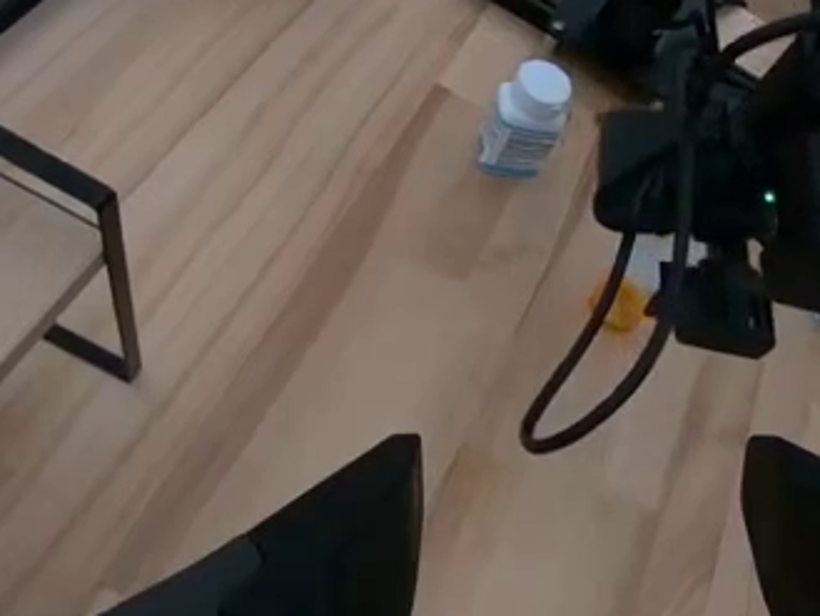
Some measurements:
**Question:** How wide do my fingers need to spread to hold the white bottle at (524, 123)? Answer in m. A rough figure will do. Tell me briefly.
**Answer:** To fit around the white bottle at (524, 123), the fingers should spread 0.05 m.

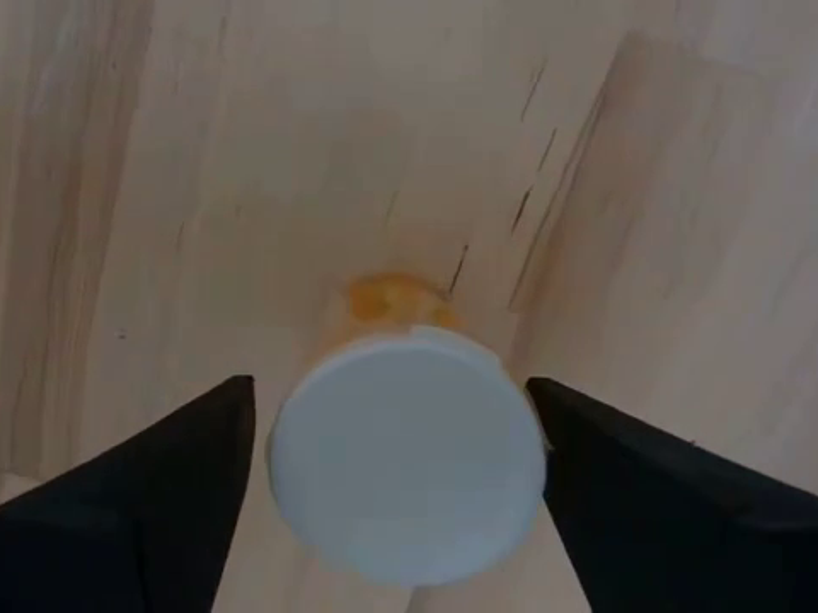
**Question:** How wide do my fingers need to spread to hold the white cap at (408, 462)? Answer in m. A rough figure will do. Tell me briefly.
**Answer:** To fit around the white cap at (408, 462), the fingers should spread 0.04 m.

